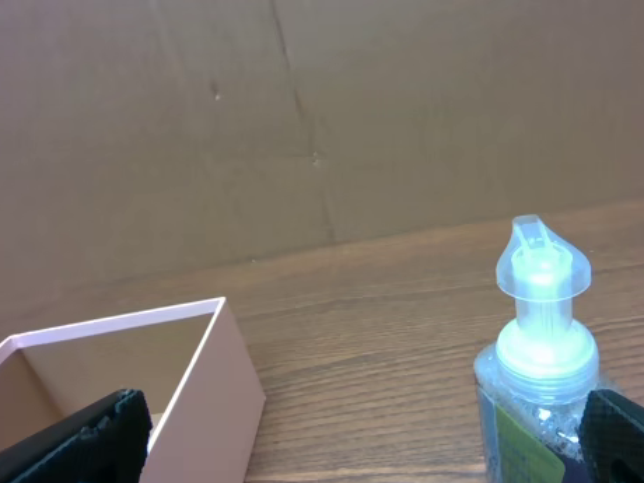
L/R of the bottle w.r.t. gripper: Right.
camera range to the bottle: 7.7 inches.
